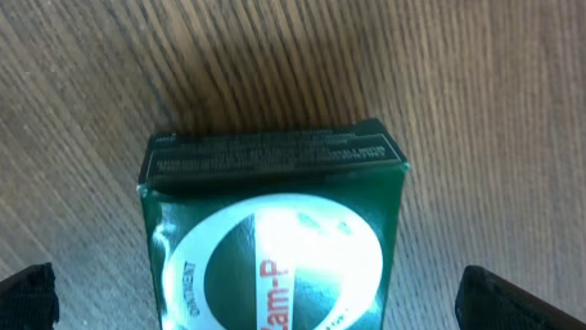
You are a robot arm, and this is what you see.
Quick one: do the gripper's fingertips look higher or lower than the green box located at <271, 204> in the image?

Lower.

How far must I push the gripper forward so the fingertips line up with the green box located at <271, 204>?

9 mm.

